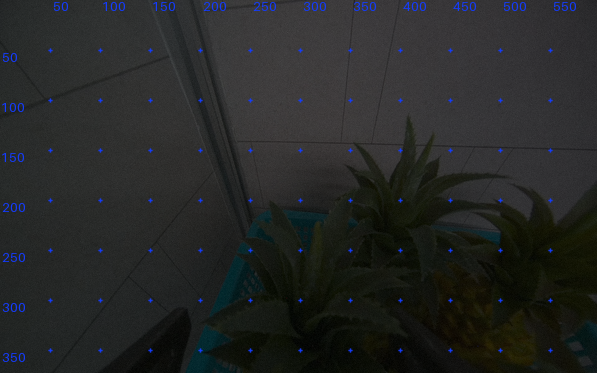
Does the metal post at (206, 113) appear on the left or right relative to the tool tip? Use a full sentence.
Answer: Relative to the gripper, the metal post at (206, 113) is on the left.
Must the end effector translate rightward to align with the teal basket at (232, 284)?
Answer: no
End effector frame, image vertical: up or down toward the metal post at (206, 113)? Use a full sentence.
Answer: As shown by the wrist cam, the gripper reaches the metal post at (206, 113) in aim by moving up.
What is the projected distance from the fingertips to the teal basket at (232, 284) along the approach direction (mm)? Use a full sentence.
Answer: The along-axis distance from the fingertips to the teal basket at (232, 284) works out to 110 mm.
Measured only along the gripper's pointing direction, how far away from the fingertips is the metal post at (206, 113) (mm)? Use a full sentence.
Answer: The gripper's remaining advance to be level with the metal post at (206, 113) is 199 mm.
